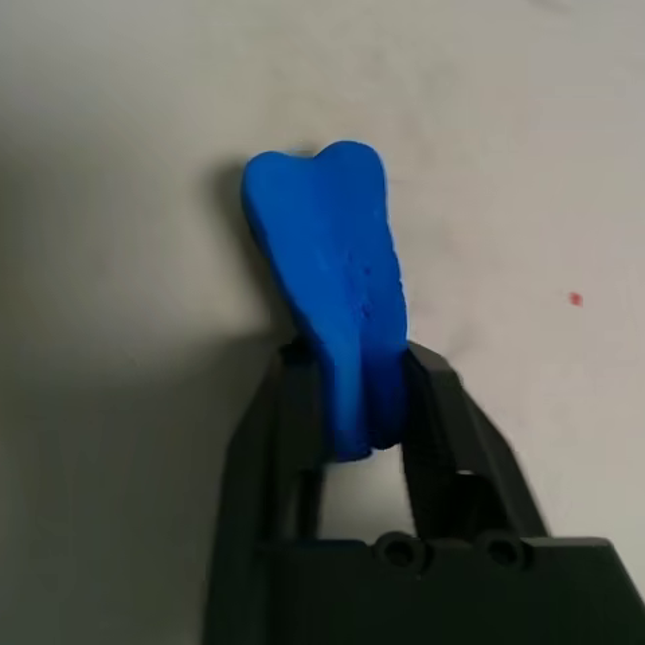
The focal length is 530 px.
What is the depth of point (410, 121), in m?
0.16
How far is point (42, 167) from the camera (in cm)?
13.7
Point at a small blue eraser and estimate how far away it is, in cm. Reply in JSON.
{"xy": [328, 289], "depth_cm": 11.7}
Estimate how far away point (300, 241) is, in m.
0.12
